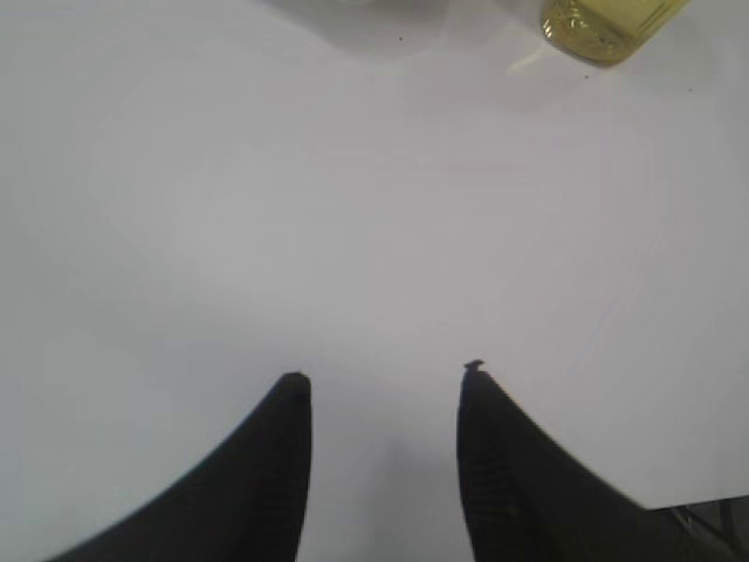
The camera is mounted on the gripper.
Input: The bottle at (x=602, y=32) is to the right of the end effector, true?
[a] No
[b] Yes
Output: b
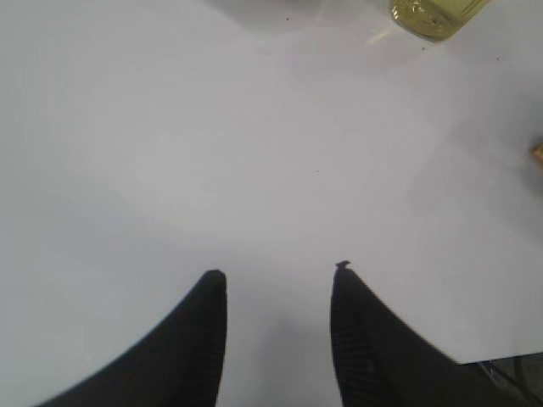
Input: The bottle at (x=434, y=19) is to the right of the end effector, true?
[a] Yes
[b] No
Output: a
